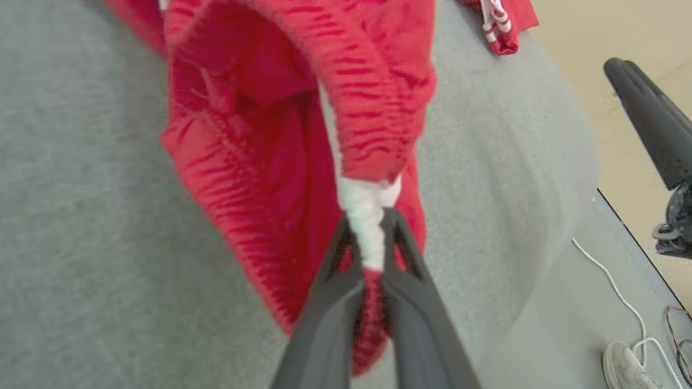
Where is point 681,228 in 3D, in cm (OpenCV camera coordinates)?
(18.1, 1.9, 20.6)

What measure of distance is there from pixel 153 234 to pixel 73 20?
8.9 centimetres

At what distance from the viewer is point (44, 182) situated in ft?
0.40

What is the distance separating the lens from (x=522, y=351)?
80.0 cm

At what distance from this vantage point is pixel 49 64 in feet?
0.45

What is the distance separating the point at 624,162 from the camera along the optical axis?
4.085 feet

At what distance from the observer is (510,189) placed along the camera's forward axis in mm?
285

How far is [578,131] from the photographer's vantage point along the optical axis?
43.4cm

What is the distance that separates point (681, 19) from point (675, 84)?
0.589 feet

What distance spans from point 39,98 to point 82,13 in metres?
0.04

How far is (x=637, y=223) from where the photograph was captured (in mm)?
1303

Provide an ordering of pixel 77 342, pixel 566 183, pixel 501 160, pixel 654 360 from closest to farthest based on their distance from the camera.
pixel 77 342 < pixel 501 160 < pixel 566 183 < pixel 654 360

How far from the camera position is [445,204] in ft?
0.73

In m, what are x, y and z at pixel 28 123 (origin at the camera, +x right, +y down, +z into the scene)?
(-0.100, -0.022, 0.126)

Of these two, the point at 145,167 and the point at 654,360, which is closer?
the point at 145,167

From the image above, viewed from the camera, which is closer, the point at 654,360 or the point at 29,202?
the point at 29,202

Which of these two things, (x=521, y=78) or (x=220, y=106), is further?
(x=521, y=78)

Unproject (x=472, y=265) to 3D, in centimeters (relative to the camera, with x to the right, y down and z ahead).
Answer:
(7.2, 4.0, 22.7)

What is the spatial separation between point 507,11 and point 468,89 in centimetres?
12.4

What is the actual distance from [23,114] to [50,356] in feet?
0.24

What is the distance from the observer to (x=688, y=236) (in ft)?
0.67

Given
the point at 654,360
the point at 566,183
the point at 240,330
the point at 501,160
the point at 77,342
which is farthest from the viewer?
the point at 654,360

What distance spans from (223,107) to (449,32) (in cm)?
24.9
